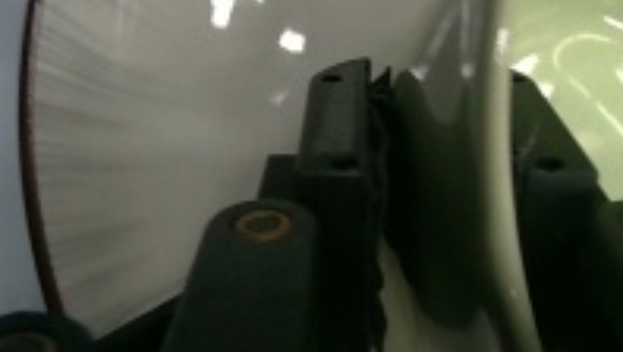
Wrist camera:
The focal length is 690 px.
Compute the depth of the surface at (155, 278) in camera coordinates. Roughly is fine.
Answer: 10cm.
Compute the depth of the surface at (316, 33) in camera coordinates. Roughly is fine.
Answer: 12cm.
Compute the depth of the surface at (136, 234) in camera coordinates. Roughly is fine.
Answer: 10cm.
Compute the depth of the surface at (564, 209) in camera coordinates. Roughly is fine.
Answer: 7cm.
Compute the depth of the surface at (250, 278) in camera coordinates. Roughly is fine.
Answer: 6cm.
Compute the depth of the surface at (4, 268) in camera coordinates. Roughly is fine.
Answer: 11cm.
